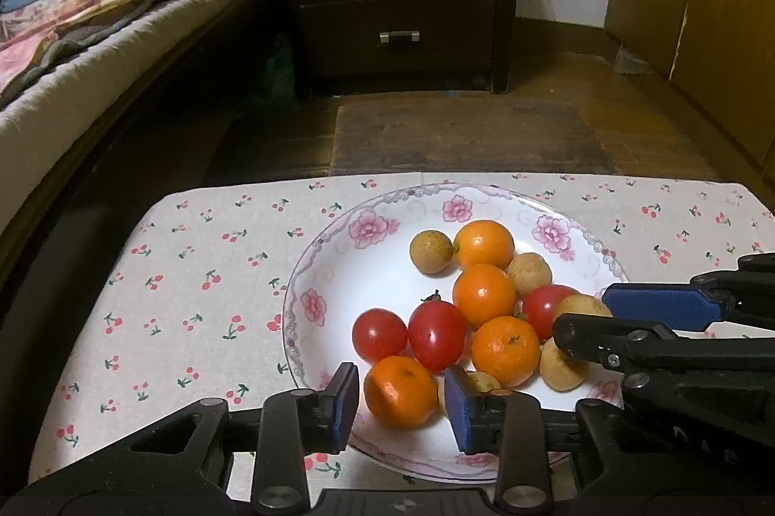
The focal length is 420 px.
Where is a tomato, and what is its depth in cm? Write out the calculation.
Position in the image: (378, 331)
Opposite edges: (353, 342), (404, 324)
Size in pixels = √((404 - 353)² + (342 - 324)²) = 54 px
Real size ≈ 2.6 cm
Distance from the camera = focal length · real size / size in pixels = 420 · 2.6 / 54 = 20.2 cm
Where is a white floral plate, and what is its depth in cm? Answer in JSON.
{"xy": [357, 266], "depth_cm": 23.9}
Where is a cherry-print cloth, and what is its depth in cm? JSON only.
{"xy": [183, 324], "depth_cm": 23.0}
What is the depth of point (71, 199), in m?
0.241
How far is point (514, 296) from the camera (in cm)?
20.4
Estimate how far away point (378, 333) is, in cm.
19.2
